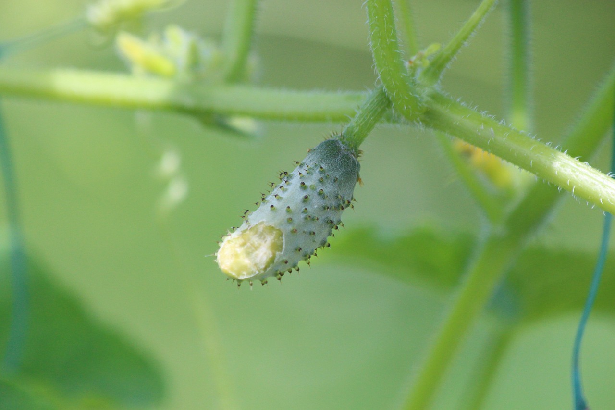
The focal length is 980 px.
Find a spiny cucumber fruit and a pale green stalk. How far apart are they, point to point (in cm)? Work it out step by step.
Spiny cucumber fruit: at (293, 216), depth: about 21.8 cm
Pale green stalk: at (461, 316), depth: about 29.7 cm
Offset across the image: about 5.9 cm
Depth offset = 29.7 - 21.8 = 7.9 cm
Distance = sqrt(offset across the image^2 + depth offset^2) = sqrt(5.9^2 + 7.9^2) = 9.9 cm
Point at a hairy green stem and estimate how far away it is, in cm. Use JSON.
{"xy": [472, 181], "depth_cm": 29.5}
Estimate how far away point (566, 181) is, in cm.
22.5
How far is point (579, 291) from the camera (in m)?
0.340
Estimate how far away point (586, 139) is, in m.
0.277
